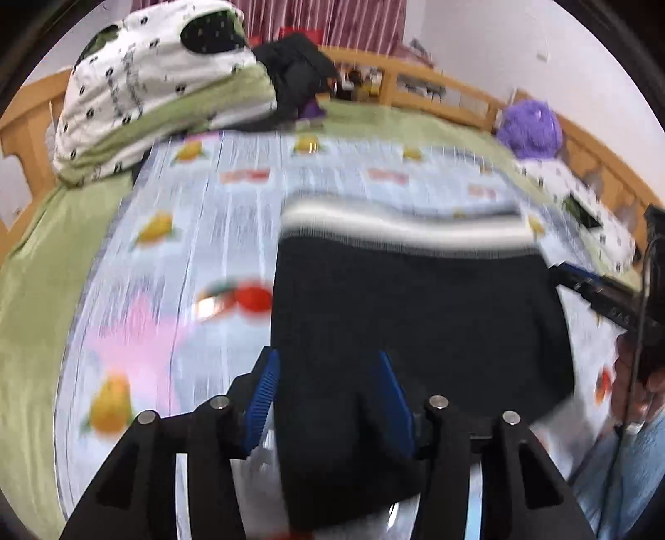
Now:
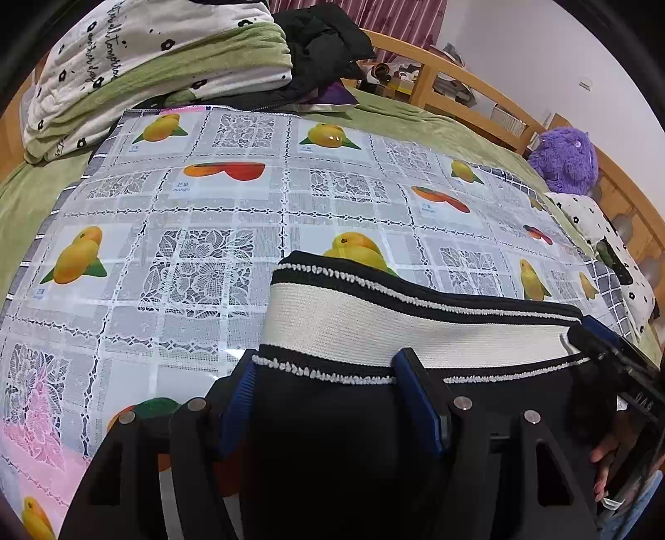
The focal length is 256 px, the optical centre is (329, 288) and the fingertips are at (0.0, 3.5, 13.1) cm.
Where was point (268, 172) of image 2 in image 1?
[272, 176]
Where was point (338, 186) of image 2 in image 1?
[316, 177]
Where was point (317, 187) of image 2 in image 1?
[303, 180]
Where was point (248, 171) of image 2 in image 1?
[260, 177]
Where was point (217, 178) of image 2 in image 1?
[242, 181]
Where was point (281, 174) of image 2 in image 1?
[280, 176]
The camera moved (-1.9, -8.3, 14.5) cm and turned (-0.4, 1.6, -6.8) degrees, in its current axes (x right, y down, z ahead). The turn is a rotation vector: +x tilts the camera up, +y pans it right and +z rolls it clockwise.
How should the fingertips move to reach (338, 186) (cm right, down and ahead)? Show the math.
Match in image 1: (316, 177)
Lens distortion: small
With the camera's turn undone = (316, 177) rotated by (0.4, -1.6, 6.8) degrees = (322, 174)
Disparity in x = 322 - 338 = -16 px
Pixels from centre = 322 - 329 = -7 px
Depth = (focal length * move right - pixels from centre * move ahead) / disparity = (256 * (-1.9) - (-7) * 14.5) / (-16) = (-486.4 - (-101.5)) / (-16) = -384.9 / (-16) = 24.1 cm
Right of the camera ~ 0.9 cm
Down from the camera ~ -10.1 cm
From the fingertips = (right, down, depth) - fingertips = (0.9, -10.1, 24.1) - (0.0, 3.5, 13.1) = (0.9, -13.6, 11.0) cm
Between the fingers? no
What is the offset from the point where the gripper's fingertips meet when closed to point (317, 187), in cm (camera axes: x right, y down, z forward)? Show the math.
Match in image 1: (303, 180)
Lens distortion: too large to triangulate
Depth ~ 23.0 cm
Right of the camera ~ -1.1 cm
Down from the camera ~ -9.6 cm
From the fingertips = (right, down, depth) - fingertips = (-1.1, -9.6, 23.0) - (0.0, 3.5, 13.1) = (-1.1, -13.1, 9.9) cm
Between the fingers? no
